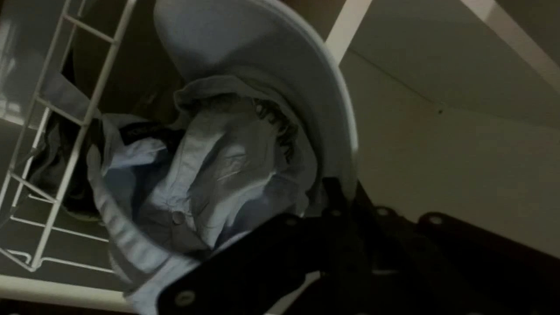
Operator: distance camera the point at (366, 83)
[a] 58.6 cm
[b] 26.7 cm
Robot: [a]
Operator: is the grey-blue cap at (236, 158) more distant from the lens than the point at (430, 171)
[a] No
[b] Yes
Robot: [a]
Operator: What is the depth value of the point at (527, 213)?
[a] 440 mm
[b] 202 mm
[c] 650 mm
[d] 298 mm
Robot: [a]
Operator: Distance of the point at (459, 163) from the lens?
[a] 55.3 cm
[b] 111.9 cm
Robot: [a]
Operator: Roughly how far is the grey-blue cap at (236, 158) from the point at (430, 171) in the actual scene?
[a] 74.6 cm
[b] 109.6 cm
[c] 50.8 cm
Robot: [c]
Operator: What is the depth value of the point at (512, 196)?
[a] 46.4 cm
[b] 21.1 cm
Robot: [a]
